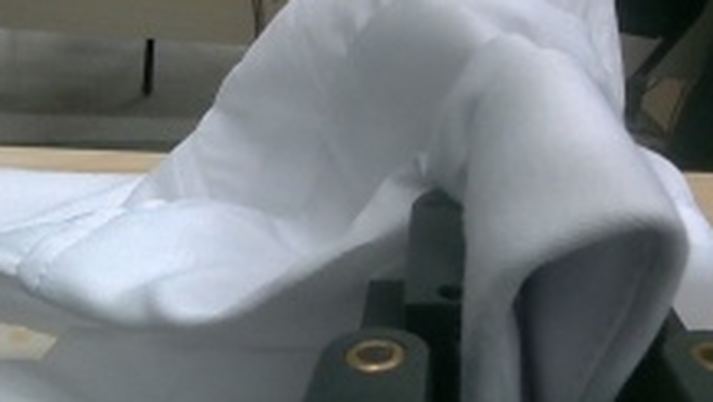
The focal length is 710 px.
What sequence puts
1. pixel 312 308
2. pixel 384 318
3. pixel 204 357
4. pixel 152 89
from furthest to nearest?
pixel 152 89 > pixel 204 357 > pixel 312 308 > pixel 384 318

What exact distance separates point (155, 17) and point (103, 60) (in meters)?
0.50

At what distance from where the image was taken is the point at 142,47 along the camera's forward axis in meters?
2.02

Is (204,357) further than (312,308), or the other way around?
(204,357)

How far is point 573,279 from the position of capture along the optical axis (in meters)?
0.08

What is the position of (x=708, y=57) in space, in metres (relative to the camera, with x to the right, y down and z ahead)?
(0.797, -0.327, 1.529)

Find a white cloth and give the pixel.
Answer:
(397,184)

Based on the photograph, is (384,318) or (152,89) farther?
(152,89)

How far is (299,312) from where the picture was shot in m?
0.15

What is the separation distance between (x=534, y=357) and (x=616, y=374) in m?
0.01

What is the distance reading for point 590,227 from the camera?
6.6 cm

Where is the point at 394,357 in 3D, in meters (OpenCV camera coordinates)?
(0.004, 0.016, 0.073)

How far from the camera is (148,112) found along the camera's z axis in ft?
5.79

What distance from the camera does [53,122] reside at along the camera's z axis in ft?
5.47

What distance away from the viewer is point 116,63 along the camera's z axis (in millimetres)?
1927

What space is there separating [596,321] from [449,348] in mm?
17

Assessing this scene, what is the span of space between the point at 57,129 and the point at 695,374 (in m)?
1.73

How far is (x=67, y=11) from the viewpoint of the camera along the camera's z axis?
1.45m
